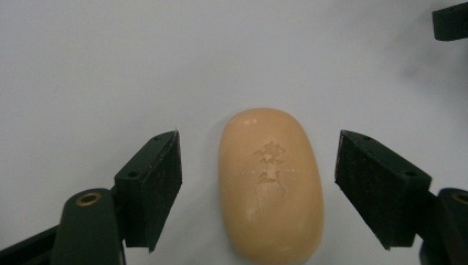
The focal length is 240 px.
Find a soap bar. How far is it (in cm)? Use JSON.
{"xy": [270, 187], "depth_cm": 12.4}
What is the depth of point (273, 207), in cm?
12.0
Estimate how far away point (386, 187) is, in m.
0.072
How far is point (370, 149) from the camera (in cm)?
8.2
